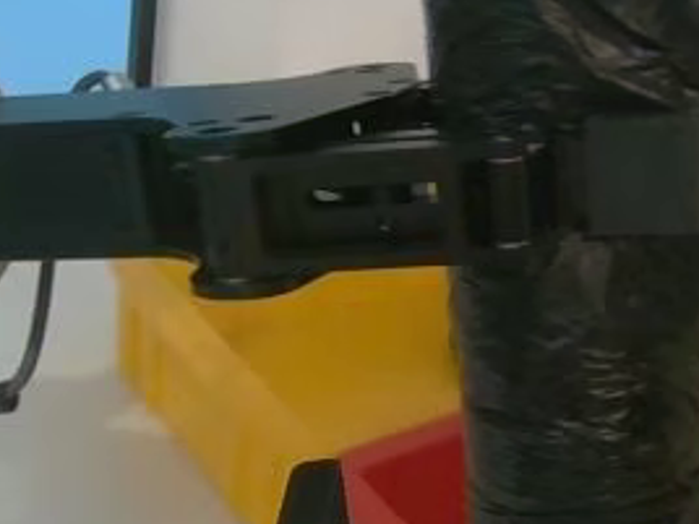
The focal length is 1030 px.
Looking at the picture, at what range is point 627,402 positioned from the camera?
0.16m

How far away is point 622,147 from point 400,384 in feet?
1.20

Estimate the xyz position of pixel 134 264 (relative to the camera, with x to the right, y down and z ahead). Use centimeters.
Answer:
(-8.6, 0.1, 44.0)

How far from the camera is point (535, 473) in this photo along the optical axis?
0.561 feet

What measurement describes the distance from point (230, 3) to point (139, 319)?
487 mm

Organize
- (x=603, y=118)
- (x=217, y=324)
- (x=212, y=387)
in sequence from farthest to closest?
(x=217, y=324) > (x=212, y=387) > (x=603, y=118)

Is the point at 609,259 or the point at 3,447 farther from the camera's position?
the point at 3,447

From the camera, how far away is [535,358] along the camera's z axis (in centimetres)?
16.3

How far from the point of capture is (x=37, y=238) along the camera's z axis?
191 millimetres

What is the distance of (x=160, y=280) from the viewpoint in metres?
0.43

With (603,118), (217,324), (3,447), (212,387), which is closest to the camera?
(603,118)

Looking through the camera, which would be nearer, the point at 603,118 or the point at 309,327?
the point at 603,118

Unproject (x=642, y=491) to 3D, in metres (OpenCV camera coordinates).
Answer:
(0.050, 0.039, 0.169)

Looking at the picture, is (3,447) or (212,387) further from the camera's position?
(3,447)

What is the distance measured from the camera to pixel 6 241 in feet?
0.63

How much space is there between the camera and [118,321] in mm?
467

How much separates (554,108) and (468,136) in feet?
0.05

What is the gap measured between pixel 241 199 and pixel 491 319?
0.04m

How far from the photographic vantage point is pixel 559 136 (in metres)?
0.15

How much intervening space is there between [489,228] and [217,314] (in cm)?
37.4

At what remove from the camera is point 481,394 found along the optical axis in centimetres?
17.3

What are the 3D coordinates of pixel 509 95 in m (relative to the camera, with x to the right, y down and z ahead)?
(0.025, -0.026, 0.155)

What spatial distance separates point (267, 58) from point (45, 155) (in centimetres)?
66.8
